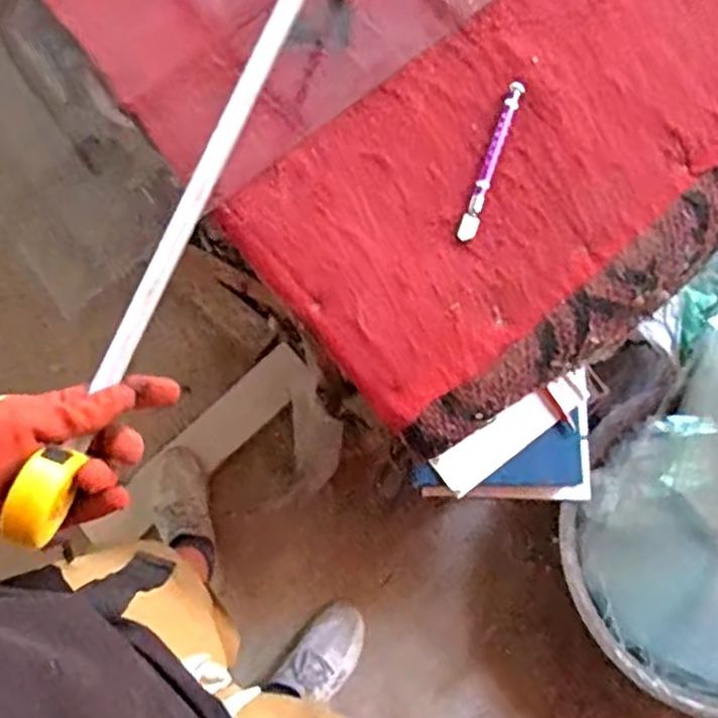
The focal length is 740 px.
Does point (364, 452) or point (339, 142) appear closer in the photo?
point (339, 142)

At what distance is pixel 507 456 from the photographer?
1.12 m

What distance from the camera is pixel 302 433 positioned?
145.4cm

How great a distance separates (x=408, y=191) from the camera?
706 mm

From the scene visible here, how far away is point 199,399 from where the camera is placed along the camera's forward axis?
1544 millimetres

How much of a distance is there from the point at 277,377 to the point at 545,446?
0.57 metres

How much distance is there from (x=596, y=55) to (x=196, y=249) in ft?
3.35

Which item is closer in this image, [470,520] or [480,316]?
[480,316]

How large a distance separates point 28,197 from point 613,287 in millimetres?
1561

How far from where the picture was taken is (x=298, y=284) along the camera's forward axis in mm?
673

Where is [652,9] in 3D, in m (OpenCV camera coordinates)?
(0.298, -0.355, 0.752)

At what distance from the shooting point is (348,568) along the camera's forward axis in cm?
141.1

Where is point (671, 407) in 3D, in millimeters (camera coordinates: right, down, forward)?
(557, 87, 1323)

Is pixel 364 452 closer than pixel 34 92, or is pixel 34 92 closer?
pixel 364 452

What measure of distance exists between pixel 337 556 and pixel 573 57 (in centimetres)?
99.3

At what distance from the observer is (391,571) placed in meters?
1.41

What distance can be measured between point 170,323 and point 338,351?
1.02 m

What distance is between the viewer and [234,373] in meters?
1.51

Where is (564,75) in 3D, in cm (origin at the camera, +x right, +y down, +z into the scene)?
(20.2, -27.9, 72.8)

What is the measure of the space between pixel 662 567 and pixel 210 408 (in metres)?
0.88

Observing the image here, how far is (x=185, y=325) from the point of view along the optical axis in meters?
1.60

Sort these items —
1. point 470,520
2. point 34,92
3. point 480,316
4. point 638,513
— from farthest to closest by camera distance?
point 34,92 → point 470,520 → point 638,513 → point 480,316

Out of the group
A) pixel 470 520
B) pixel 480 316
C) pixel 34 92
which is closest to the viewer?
pixel 480 316
